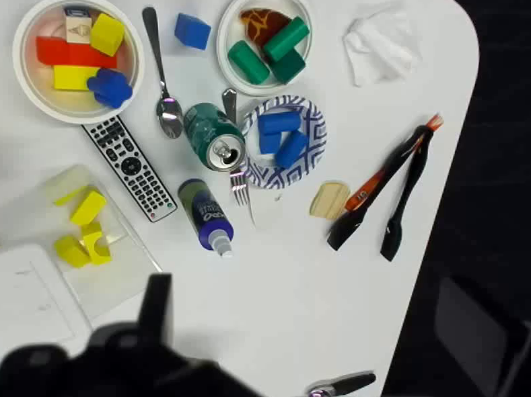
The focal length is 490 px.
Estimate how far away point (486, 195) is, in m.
1.94
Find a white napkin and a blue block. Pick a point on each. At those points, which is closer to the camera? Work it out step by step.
White napkin: pixel (382, 47), depth ≈ 72.8 cm
Blue block: pixel (190, 28), depth ≈ 63.5 cm
Comparison: 63.5 < 72.8
Answer: blue block
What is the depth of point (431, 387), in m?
2.54
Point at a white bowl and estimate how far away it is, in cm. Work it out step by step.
Location: (74, 107)
Opposite edges: (13, 58), (143, 58)
Span in pixels = 143 - 13 = 130 px
Physical span ≈ 15.3 cm
Distance from the camera = focal length · physical span / span in pixels = 490 · 15.3 / 130 = 57.7 cm
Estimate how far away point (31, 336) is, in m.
0.71
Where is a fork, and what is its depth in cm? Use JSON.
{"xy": [229, 95], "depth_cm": 72.7}
